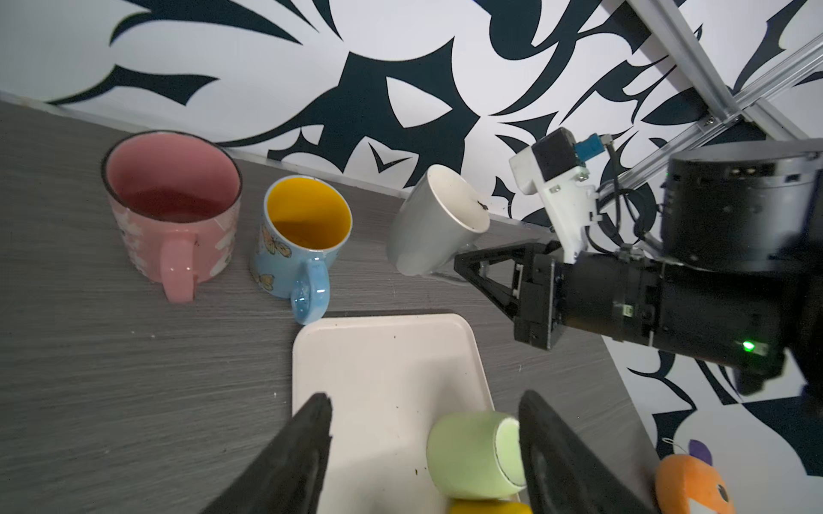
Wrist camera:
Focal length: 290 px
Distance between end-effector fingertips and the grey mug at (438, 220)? approx. 17.4 centimetres
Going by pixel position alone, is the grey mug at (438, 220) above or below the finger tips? above
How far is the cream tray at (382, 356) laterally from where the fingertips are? left by 4.7 centimetres
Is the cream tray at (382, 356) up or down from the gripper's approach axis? down
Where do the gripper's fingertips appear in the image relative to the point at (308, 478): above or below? above
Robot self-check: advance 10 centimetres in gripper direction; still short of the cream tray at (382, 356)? yes
